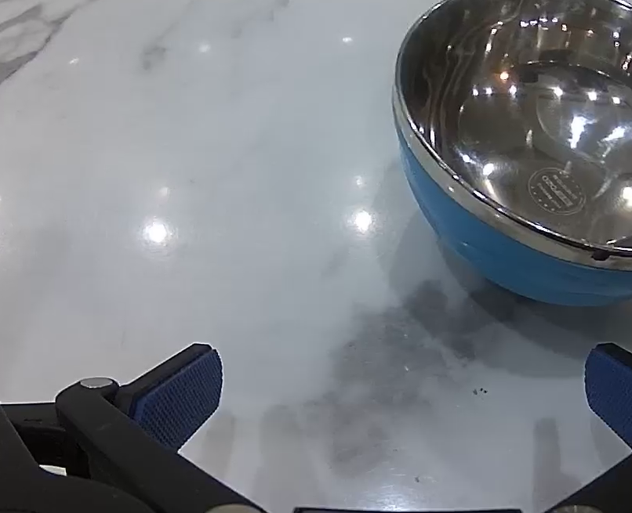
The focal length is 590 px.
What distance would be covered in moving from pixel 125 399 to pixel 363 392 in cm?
9.8

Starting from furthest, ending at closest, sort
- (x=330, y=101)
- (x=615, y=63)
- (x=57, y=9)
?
(x=57, y=9) → (x=330, y=101) → (x=615, y=63)

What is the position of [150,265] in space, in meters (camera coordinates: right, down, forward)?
(-0.062, 0.004, 0.214)

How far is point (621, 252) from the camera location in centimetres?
13.1

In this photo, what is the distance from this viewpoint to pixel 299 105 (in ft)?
0.84

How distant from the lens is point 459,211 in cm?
14.6

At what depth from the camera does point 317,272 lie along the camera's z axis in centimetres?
20.9

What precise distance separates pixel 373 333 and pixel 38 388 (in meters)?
0.12

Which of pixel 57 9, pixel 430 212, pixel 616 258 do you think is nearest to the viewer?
pixel 616 258

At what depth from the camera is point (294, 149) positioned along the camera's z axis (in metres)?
0.24

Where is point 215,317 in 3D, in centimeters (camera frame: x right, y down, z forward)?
(-3.5, 2.1, 20.2)

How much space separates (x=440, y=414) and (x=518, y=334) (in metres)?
0.04

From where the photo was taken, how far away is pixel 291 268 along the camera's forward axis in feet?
0.69

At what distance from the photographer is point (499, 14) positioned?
0.19 metres

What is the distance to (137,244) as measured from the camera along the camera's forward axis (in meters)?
0.22

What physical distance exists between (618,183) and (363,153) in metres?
0.10

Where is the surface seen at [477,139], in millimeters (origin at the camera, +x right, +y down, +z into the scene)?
(53, -39, 188)

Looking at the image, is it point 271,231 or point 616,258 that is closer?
point 616,258

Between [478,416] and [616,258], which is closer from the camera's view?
[616,258]

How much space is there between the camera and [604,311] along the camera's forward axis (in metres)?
0.19

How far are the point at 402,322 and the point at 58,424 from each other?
0.425 ft

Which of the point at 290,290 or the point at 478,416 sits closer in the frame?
the point at 478,416
